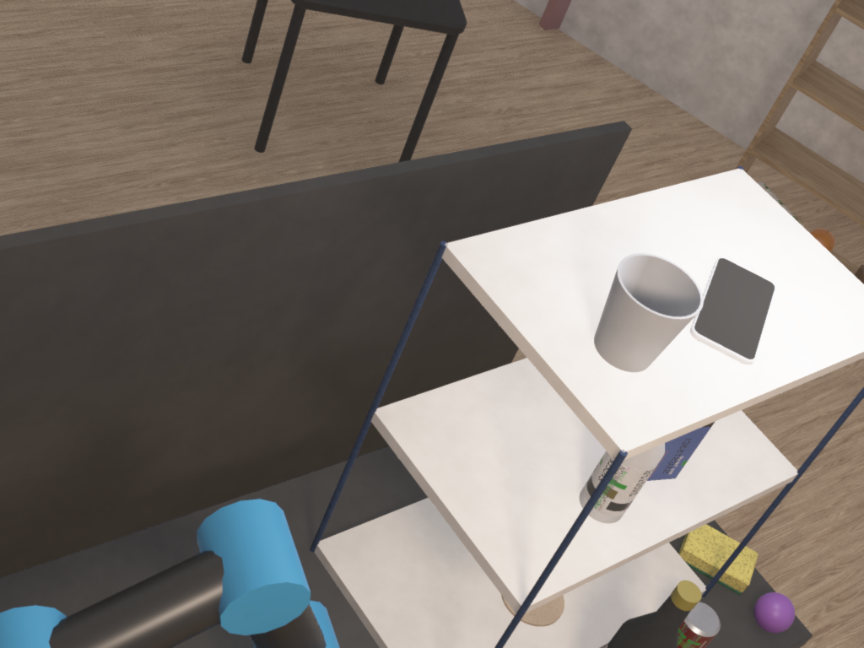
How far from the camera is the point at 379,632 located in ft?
5.567

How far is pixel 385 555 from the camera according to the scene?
1.784 meters

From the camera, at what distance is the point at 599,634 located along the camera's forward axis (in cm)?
180.4

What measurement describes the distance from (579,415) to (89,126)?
223.2 centimetres

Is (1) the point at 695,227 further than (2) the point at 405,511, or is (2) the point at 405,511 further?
(2) the point at 405,511

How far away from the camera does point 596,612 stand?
1.829 meters

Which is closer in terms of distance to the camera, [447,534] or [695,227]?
[695,227]

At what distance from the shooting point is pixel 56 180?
306.9 centimetres

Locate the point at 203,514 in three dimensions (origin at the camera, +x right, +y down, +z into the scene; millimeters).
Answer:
(-299, 249, 1760)

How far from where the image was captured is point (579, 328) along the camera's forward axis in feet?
4.528

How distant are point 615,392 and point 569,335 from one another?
8.0 centimetres

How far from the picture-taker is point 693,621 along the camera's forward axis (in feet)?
5.626

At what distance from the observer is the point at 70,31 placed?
3482 millimetres

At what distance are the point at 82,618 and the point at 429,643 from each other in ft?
1.915

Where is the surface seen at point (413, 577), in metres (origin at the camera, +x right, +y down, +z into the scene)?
(-0.024, 0.335, 1.774)

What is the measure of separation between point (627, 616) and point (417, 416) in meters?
0.473

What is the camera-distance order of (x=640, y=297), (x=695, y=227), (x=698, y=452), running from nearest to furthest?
(x=640, y=297), (x=695, y=227), (x=698, y=452)

